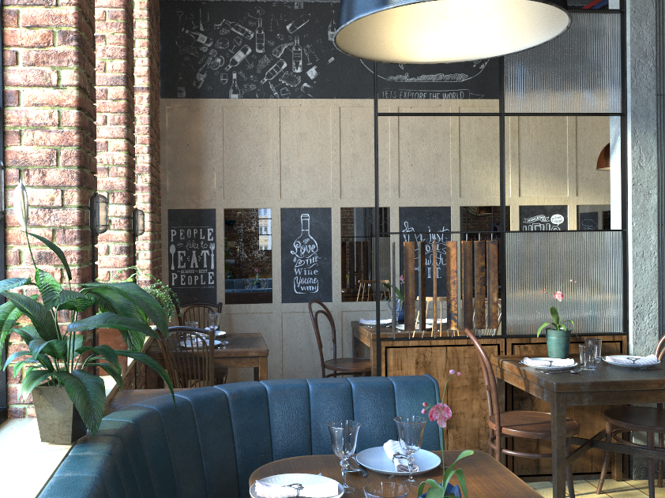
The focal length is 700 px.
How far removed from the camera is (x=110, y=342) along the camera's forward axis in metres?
2.94

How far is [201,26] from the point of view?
18.0ft

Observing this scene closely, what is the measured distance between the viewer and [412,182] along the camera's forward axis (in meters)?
5.75

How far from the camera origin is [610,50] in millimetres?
4144

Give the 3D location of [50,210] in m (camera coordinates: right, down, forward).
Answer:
(-0.93, -0.13, 2.22)

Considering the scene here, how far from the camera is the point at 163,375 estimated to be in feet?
6.81

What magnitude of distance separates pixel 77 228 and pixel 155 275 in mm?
2706

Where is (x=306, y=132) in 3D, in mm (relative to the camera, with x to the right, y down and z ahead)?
(-211, -936, 5606)

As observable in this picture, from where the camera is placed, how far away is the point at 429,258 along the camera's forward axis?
5.79m

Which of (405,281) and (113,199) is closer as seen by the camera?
(113,199)

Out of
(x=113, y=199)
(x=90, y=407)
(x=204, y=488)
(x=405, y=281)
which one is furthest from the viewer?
(x=405, y=281)

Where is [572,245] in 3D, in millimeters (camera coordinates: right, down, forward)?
(1370, -23, 4122)

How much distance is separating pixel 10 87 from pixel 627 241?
338 centimetres

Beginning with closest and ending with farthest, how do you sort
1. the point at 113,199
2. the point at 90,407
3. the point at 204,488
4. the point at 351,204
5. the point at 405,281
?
the point at 90,407 → the point at 204,488 → the point at 113,199 → the point at 405,281 → the point at 351,204

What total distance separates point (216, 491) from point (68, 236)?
106cm

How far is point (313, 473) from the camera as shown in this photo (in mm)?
2200

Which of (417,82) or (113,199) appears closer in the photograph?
(113,199)

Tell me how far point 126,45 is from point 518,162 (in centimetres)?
356

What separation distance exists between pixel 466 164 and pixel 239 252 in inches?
78.5

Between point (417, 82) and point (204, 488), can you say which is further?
point (417, 82)

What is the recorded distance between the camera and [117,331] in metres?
2.96

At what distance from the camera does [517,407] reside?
4.05m

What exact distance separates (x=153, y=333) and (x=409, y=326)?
7.27 feet
